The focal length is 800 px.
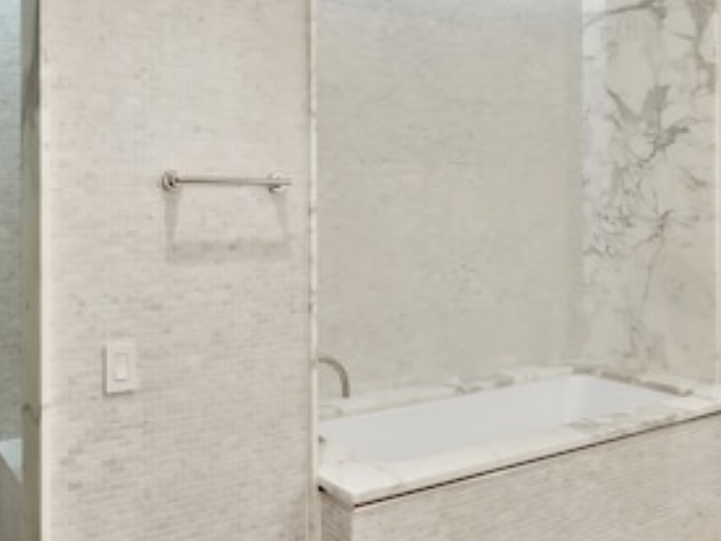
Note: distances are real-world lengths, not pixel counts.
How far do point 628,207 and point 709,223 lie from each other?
40 cm

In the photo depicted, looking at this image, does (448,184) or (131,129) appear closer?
(131,129)

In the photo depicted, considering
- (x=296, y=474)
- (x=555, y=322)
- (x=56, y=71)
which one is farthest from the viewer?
(x=555, y=322)

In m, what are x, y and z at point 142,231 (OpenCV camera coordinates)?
(-0.53, -0.10, 1.96)

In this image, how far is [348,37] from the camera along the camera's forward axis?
3061mm

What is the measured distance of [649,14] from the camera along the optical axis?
3394 millimetres

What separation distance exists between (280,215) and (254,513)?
31.1 inches

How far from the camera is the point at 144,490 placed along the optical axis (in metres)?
2.00

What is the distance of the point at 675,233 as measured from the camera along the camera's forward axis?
3381mm

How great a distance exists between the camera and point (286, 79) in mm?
2144

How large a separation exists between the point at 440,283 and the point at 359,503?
1398 mm

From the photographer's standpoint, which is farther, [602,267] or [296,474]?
[602,267]

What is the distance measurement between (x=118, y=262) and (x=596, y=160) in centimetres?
250

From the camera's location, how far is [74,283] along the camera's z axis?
188cm

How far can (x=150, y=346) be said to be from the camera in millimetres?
1983

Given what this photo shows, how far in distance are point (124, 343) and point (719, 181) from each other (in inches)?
97.2

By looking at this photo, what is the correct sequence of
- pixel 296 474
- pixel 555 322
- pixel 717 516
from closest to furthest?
pixel 296 474
pixel 717 516
pixel 555 322

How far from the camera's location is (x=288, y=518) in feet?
7.27

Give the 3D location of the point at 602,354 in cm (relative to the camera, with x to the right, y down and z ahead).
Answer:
(113, 38, 373)

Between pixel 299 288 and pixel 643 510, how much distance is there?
1.50m

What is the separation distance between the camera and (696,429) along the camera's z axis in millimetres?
2920

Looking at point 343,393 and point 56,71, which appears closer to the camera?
point 56,71

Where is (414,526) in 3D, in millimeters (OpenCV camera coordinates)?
(149, 694, 2226)
